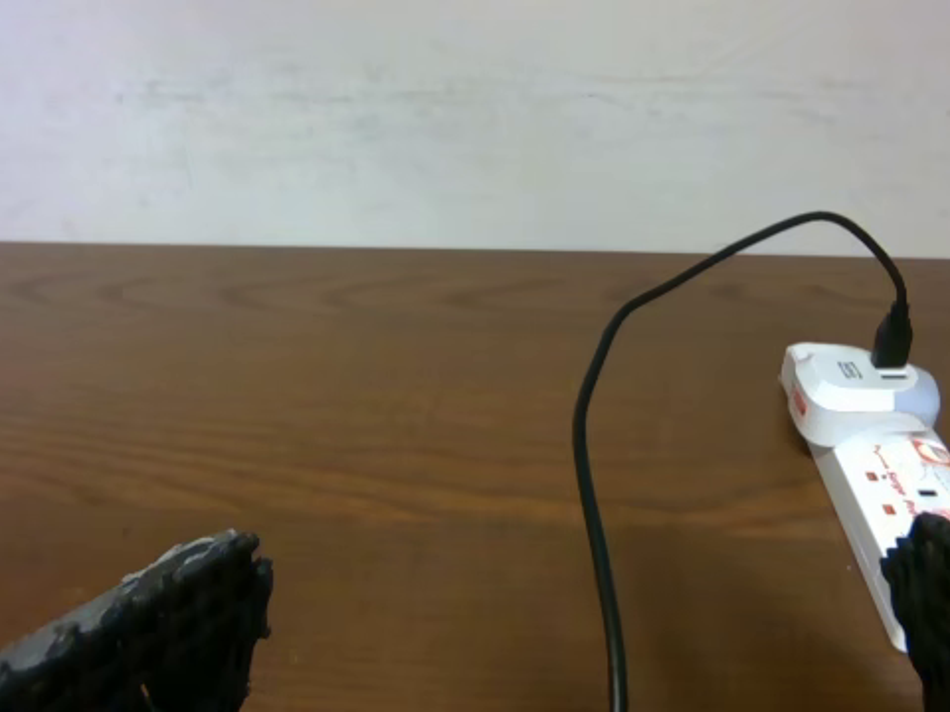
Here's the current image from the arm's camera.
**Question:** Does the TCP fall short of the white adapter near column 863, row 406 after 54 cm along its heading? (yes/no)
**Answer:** no

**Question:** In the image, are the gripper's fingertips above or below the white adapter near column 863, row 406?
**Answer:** below

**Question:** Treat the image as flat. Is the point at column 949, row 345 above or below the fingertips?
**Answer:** above

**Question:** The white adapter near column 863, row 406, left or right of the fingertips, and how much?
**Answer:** right by 6.1 in

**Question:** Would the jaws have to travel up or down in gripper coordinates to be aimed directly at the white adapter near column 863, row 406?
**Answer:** down

